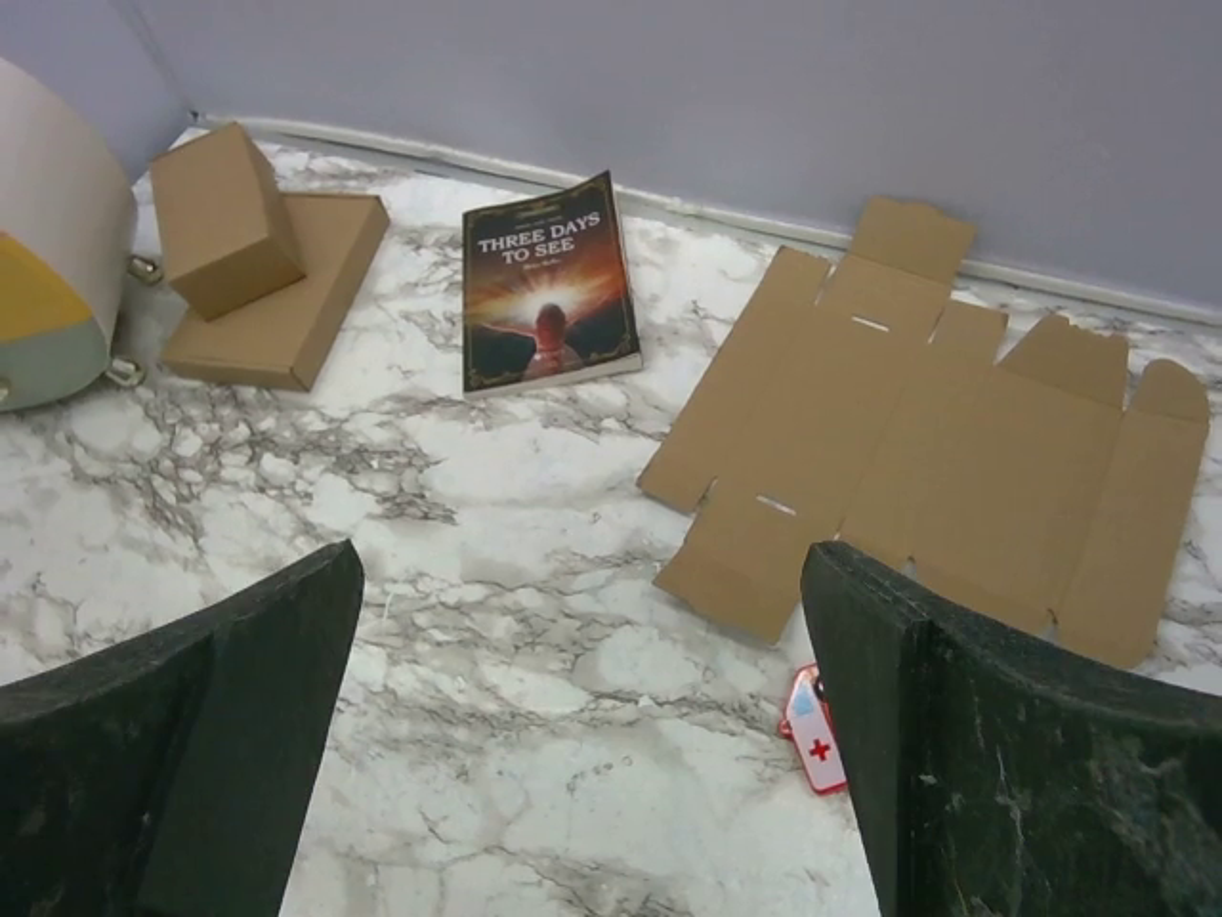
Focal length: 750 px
What does the book measure across? (in cm)
around 14.1 cm

The plain brown cardboard box near (x=231, y=253) width? (in cm)
around 10.4 cm

How much distance lies between the plain brown cardboard box near (x=231, y=253) and the red-cross card near (x=808, y=721), point to point? (in cm)
around 55.7 cm

